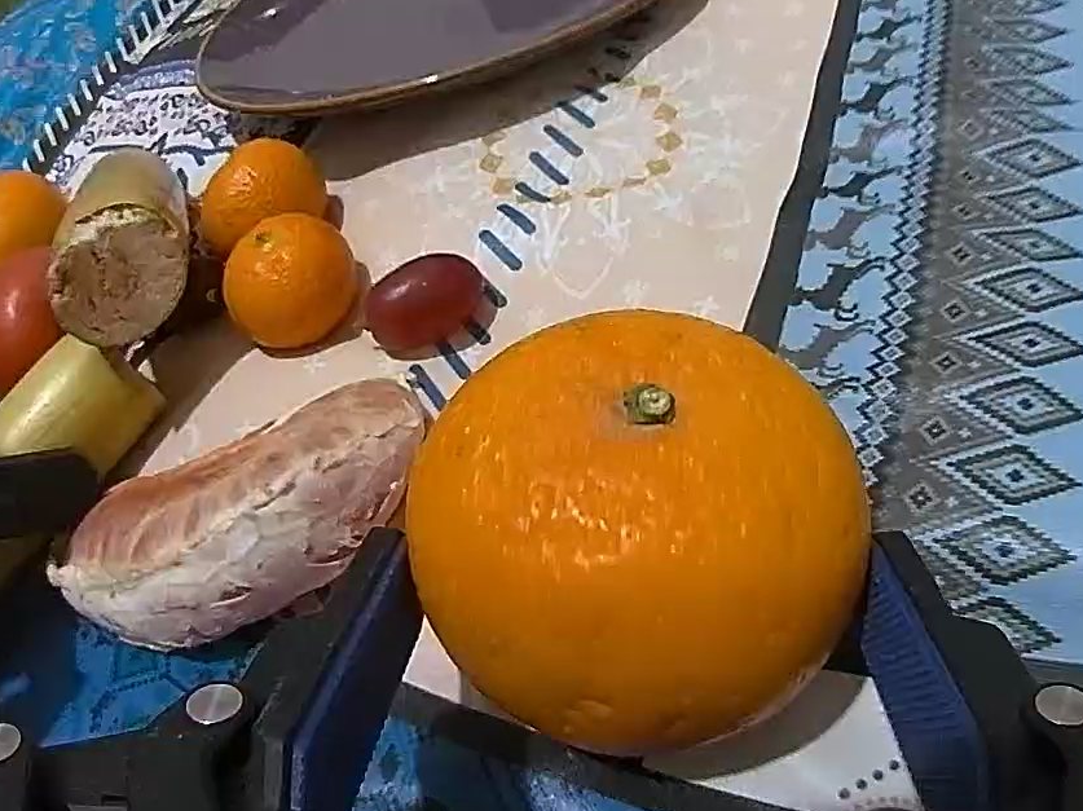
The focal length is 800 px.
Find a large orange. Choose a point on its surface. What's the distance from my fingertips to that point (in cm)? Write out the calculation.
Where the fingertips would meet: at (638, 572), depth ≈ 12.9 cm
Large orange: at (637, 529), depth ≈ 9.2 cm
Forward = object depth - fingertip depth = 9.2 - 12.9 = -3.7 cm
Right of the fingertips ≈ 0.0 cm
Down from the fingertips ≈ -1.6 cm
Distance = sqrt(forward^2 + right^2 + down^2) = sqrt((-3.7)^2 + 0.0^2 + (-1.6)^2) = 4.0 cm
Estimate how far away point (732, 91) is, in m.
0.211
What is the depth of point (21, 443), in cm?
15.4
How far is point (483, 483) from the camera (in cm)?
9.8
